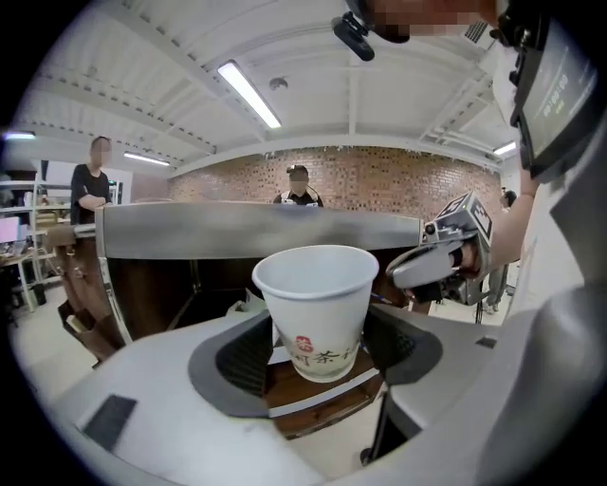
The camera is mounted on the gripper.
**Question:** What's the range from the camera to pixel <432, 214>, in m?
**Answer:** Estimated at 2.008 meters.

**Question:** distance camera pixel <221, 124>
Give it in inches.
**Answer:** It's about 80.9 inches away.

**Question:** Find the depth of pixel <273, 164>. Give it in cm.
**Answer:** 255.0 centimeters from the camera.

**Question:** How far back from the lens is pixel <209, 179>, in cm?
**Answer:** Depth: 289.5 centimeters.

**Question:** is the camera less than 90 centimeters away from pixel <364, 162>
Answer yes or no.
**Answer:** no

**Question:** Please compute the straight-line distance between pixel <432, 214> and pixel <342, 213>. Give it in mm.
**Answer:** Just about 2703 millimeters.

